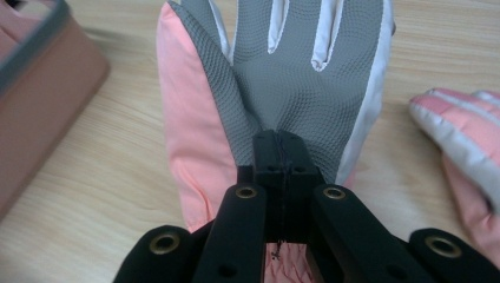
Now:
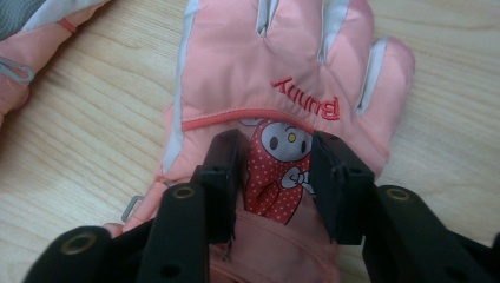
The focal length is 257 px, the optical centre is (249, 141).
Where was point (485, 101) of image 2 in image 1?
out of view
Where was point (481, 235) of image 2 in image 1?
out of view
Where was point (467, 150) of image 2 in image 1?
out of view
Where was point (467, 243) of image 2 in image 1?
on the gripper
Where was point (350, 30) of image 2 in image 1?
out of view
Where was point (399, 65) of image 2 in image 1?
out of view
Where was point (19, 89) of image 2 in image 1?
out of view
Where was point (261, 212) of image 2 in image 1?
out of view
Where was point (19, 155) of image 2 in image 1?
out of view
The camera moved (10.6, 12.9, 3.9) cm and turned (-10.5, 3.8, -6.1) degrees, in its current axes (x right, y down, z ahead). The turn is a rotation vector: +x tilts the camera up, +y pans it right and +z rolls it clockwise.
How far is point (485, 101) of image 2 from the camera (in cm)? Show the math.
Match in image 1: out of view, so can't triangulate
Depth by eye: about 13.3 cm
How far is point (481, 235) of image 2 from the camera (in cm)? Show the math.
Match in image 1: out of view, so can't triangulate
Depth by eye: about 11.5 cm
